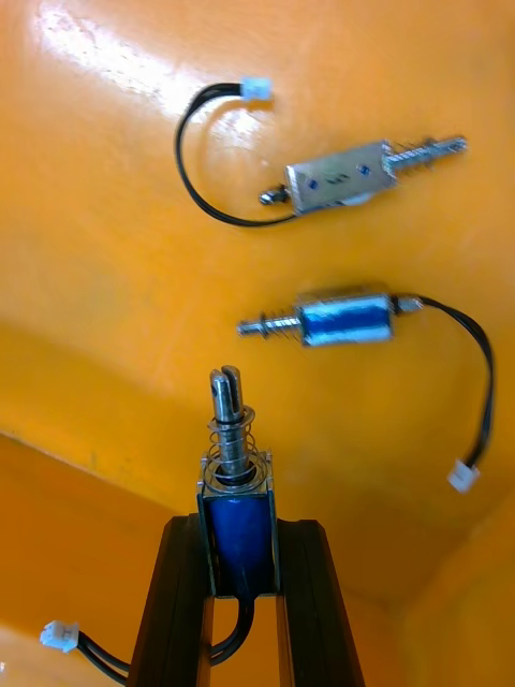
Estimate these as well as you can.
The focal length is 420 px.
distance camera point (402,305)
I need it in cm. 13.5 centimetres
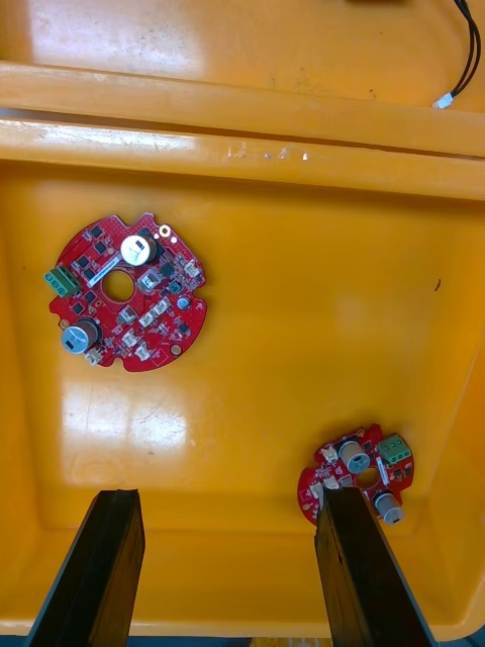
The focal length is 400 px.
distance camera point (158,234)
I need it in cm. 22.3 centimetres
